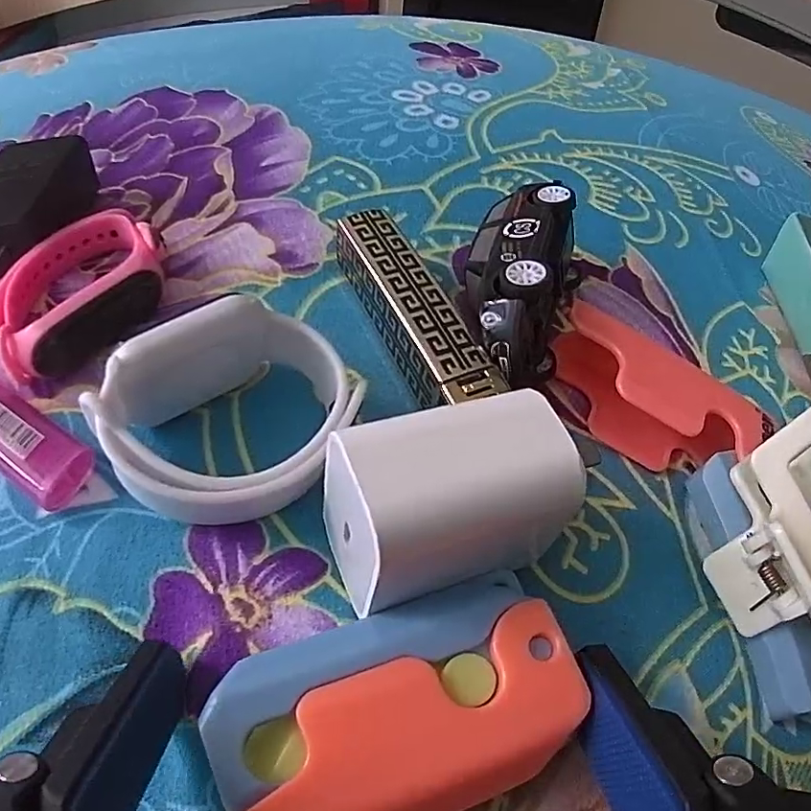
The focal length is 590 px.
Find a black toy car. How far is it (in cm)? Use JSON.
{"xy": [521, 272], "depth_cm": 13.6}
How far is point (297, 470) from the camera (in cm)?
12.2
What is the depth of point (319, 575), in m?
0.128
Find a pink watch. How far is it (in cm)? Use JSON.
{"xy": [47, 346], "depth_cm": 14.0}
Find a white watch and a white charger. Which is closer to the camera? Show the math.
White watch: at (212, 350), depth ~ 12.8 cm
White charger: at (435, 498), depth ~ 9.5 cm
Comparison: 9.5 < 12.8
Closer to the camera: white charger
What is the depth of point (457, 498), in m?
0.096
